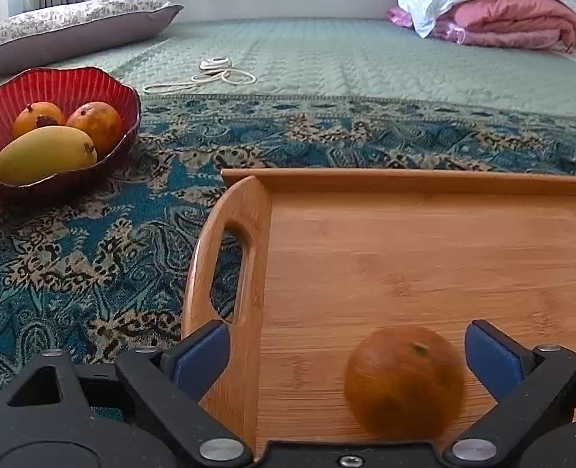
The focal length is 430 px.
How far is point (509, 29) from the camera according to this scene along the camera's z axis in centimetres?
109.0

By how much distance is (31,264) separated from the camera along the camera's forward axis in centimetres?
28.9

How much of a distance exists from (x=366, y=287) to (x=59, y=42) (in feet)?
3.880

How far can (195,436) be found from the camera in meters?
0.066

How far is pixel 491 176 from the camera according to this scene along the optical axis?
34.0 centimetres

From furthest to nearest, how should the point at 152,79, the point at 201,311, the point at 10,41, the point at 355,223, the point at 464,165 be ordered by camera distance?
the point at 10,41 → the point at 152,79 → the point at 464,165 → the point at 355,223 → the point at 201,311

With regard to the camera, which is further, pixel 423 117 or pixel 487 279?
pixel 423 117

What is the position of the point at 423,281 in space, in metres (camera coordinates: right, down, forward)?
(0.084, 0.030, 0.259)

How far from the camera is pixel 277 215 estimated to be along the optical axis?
0.326 m

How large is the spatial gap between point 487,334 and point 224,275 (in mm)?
179

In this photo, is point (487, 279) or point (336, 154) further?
point (336, 154)

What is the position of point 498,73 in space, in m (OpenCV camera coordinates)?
(0.456, -0.357, 0.823)

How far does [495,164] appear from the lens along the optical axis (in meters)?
0.410

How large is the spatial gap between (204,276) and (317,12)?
59.93 inches

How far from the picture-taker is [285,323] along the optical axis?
0.237m

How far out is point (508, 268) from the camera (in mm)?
266

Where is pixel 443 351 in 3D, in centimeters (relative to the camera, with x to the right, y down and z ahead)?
(6.1, 4.8, 16.1)

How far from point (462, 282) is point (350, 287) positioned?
0.240 ft

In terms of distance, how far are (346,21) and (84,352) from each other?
147.2cm

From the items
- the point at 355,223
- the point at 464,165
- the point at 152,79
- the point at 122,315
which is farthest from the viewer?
the point at 152,79

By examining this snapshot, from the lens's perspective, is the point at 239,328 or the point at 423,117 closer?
the point at 239,328

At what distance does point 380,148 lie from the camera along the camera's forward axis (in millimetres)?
444

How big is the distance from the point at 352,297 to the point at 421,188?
14.1 cm
